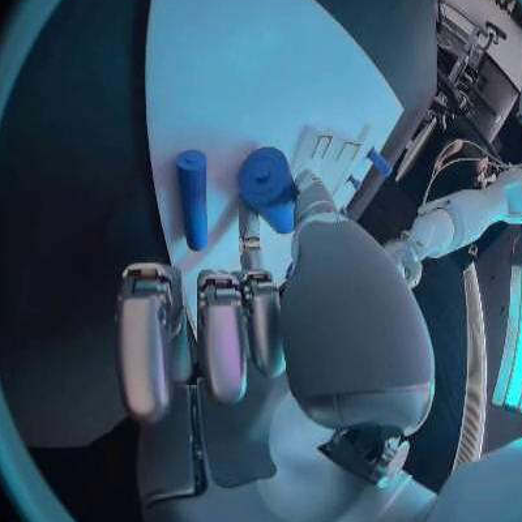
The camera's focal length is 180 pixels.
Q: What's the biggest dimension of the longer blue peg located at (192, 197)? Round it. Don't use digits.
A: five centimetres
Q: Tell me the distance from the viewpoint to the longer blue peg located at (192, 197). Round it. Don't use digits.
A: eight centimetres
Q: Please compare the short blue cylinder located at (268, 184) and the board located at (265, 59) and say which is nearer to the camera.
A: the board
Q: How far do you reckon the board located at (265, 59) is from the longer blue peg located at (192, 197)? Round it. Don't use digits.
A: seven centimetres
